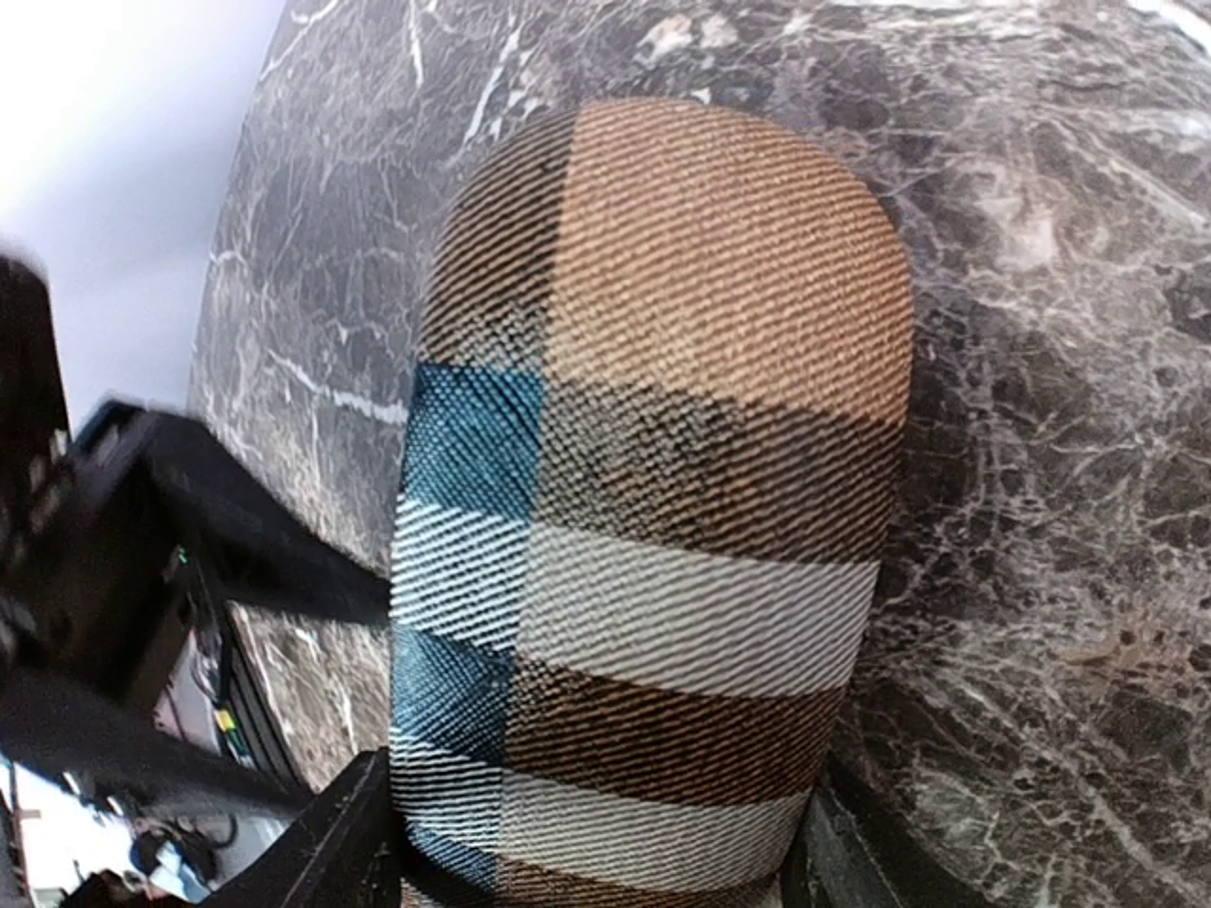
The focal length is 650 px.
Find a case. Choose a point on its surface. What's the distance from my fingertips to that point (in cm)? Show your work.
Where the fingertips would meet: at (590, 784), depth ≈ 9.4 cm
Case: at (651, 492), depth ≈ 6.8 cm
Forward = object depth - fingertip depth = 6.8 - 9.4 = -2.6 cm
Right of the fingertips ≈ 0.6 cm
Down from the fingertips ≈ -4.8 cm
Straight-line distance = √(forward² + right² + down²) = √((-2.6)² + 0.6² + (-4.8)²) = 5.5 cm
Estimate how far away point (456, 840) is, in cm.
7.8
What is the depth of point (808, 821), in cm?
7.9
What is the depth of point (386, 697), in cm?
20.9
